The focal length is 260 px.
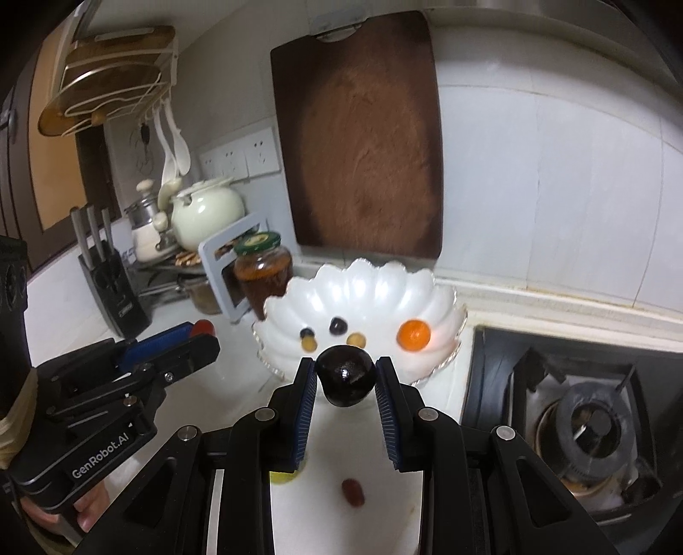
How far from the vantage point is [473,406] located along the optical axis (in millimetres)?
263

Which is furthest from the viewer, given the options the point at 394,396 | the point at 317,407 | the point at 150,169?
the point at 150,169

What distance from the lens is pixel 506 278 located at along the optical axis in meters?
0.38

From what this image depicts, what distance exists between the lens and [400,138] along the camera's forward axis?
31.3 centimetres

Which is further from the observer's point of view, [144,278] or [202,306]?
[144,278]

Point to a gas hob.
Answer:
[589, 419]

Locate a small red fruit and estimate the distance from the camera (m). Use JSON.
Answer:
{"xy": [352, 491], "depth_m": 0.195}

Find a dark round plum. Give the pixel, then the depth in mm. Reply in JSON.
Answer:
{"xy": [347, 376], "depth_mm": 110}

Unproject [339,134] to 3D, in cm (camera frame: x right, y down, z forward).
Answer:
(-0.8, -23.9, 34.6)

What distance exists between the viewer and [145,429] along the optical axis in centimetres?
7.0

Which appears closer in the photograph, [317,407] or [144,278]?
[317,407]

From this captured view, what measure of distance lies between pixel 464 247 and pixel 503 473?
15.35 inches

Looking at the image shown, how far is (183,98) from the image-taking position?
43.6cm

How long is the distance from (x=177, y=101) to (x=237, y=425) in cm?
78.2

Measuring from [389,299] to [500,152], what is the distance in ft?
0.98

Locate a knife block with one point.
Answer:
(113, 290)

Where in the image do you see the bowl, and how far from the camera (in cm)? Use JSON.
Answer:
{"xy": [440, 299], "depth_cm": 37.6}

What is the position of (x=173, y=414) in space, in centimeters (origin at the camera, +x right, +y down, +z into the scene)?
(-25.1, 17.7, 29.6)

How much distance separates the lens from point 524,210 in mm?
308

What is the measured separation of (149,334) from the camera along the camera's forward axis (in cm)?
47.8

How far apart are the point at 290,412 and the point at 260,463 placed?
0.02 m

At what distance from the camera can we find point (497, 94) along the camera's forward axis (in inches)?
9.25
